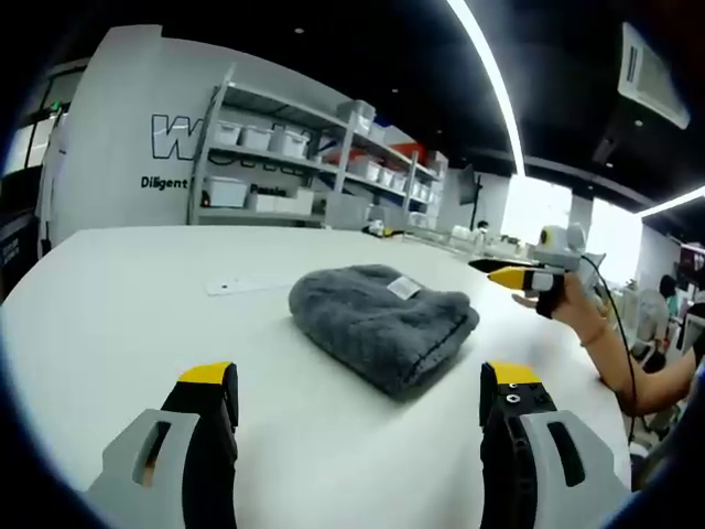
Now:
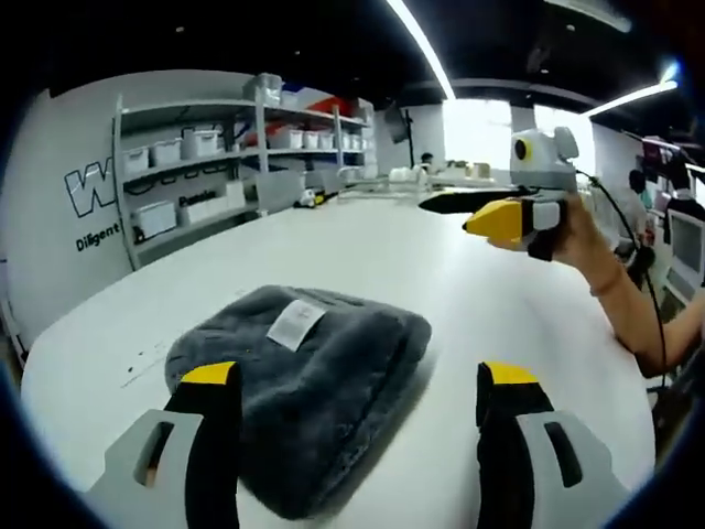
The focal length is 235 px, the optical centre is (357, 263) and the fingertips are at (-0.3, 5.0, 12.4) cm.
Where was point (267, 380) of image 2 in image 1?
[384, 308]
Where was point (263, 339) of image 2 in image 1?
[383, 289]
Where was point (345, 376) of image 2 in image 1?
[437, 315]
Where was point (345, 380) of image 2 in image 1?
[437, 318]
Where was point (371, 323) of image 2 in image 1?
[454, 296]
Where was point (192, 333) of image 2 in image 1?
[327, 270]
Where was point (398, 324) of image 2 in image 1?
[467, 301]
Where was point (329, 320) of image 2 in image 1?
[424, 292]
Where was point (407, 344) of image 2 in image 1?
[467, 319]
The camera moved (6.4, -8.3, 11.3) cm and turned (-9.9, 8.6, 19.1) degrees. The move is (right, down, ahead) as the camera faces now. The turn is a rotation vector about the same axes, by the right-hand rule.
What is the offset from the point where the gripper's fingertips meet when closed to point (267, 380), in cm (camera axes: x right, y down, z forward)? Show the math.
Same point in image 1: (384, 308)
Lens distortion: too large to triangulate
Estimated depth: about 13.8 cm
Right of the camera: about -6.2 cm
Down from the camera: about 8.1 cm
From the fingertips = (right, down, depth) - fingertips = (-6.2, 8.1, 13.8) - (-0.3, 5.0, 12.4) = (-5.9, 3.1, 1.4) cm
Would closing now pinch that exact spot? no
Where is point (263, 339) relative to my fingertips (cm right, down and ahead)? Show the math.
Same point in image 1: (383, 289)
Lens distortion: too large to triangulate
Estimated depth: about 17.0 cm
Right of the camera: about -7.5 cm
Down from the camera: about 6.1 cm
From the fingertips = (right, down, depth) - fingertips = (-7.5, 6.1, 17.0) - (-0.3, 5.0, 12.4) = (-7.2, 1.1, 4.6) cm
Would closing now pinch that exact spot? no
